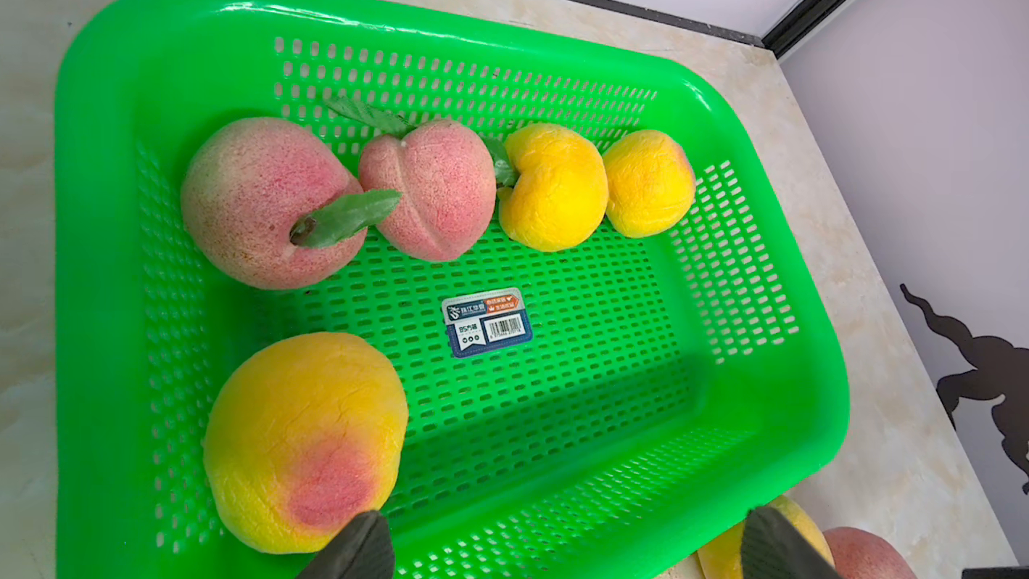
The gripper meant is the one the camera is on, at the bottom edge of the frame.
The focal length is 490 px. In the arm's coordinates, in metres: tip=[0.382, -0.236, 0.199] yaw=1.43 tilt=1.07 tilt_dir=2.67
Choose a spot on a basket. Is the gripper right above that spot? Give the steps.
Basket: at (85, 147)
Where the gripper would land: (372, 551)
Error right in the picture ≈ -0.125 m
Error up in the picture ≈ 0.104 m
Picture right, in the arm's axes = (cos(yaw), sin(yaw)) = (cos(1.43), sin(1.43)) = (0.140, 0.990)
Picture up, in the arm's axes = (-sin(yaw), cos(yaw)) = (-0.990, 0.140)
Move = error right × picture right + error up × picture up = -0.125 × (0.140, 0.990) + 0.104 × (-0.990, 0.140) = (-0.120, -0.109) m
Goal = tip + move = (0.382, -0.236) + (-0.120, -0.109) = (0.262, -0.345) m
Distance to move = √((-0.120)² + (-0.109)²) = 0.162 m
Lined up (within 0.02 m)? 0.162 ≥ 0.02, so no
